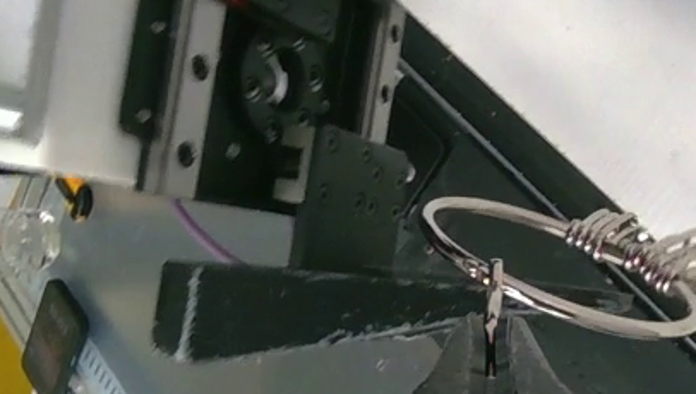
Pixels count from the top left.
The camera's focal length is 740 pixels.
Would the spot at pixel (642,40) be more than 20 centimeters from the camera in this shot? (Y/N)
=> Y.
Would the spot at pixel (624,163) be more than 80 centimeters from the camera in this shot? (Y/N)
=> N.
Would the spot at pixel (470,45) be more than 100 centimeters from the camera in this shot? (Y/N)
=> N.
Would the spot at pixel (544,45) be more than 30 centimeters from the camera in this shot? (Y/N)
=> Y.
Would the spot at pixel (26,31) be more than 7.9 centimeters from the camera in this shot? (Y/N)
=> Y.
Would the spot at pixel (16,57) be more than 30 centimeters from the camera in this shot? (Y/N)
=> N.
